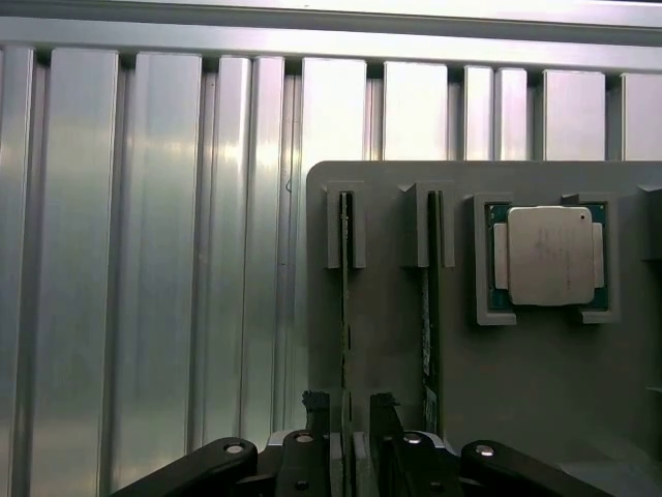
- What distance separates the square silver processor chip near column 550, row 238 from the camera?
- 17.5cm
- Could you tell me the width of the square silver processor chip near column 550, row 238?
- 3.8cm
- Please tell me the depth of the grey holder block near column 486, row 316 as seen from the camera.
- 17.6cm
